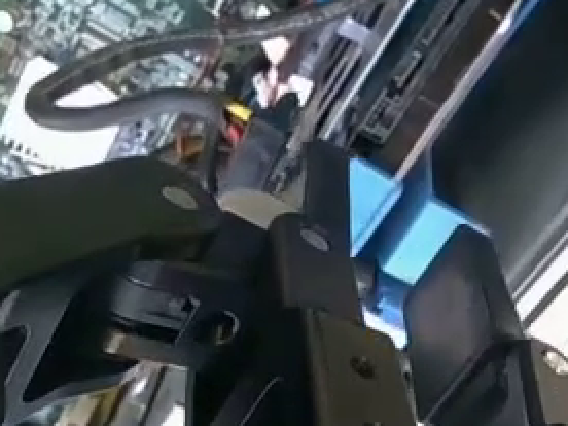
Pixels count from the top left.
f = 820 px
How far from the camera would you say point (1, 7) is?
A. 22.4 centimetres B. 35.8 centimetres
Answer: B. 35.8 centimetres
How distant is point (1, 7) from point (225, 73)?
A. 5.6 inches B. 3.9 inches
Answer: B. 3.9 inches
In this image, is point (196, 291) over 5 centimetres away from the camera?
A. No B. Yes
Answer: B. Yes
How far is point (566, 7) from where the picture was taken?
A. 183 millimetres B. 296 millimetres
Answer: B. 296 millimetres
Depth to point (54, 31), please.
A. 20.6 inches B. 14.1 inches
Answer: B. 14.1 inches
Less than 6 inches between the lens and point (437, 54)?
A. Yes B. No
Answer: B. No
